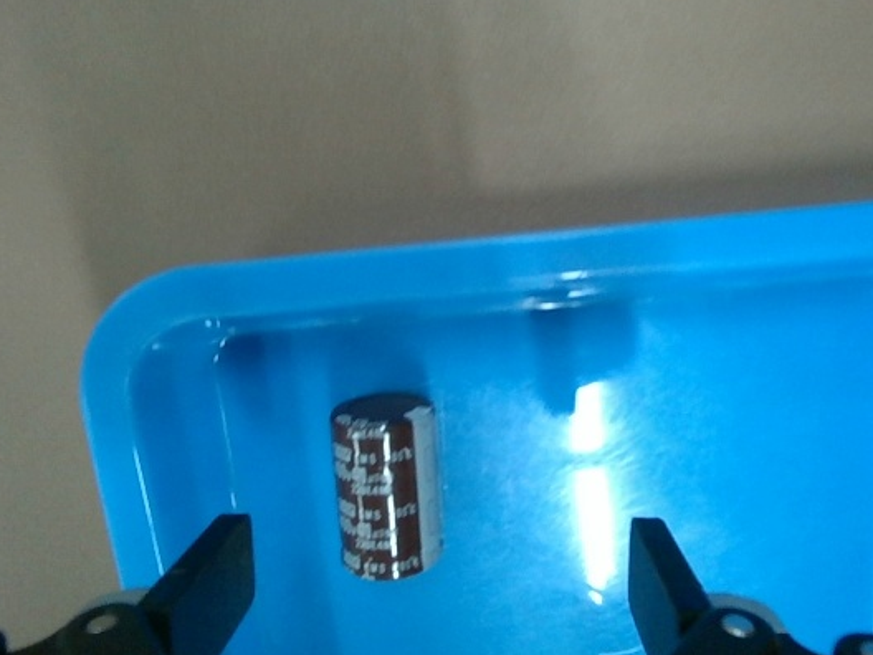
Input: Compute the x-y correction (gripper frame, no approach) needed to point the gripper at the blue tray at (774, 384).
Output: right by 10.1 cm, then up by 3.6 cm
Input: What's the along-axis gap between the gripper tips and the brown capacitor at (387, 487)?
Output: around 0.9 cm
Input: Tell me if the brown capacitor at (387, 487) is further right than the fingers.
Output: no
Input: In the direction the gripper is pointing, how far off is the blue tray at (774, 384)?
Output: around 3.6 cm
